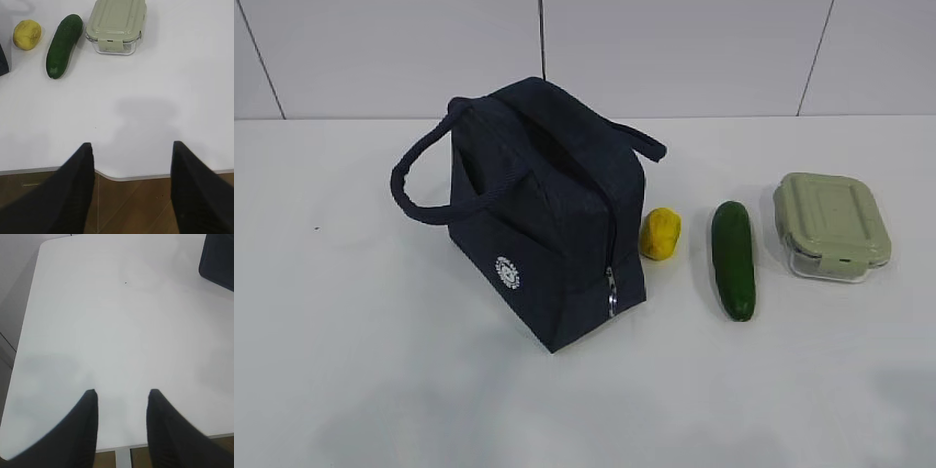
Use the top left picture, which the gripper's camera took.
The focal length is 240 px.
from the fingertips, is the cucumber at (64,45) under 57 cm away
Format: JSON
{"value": true}
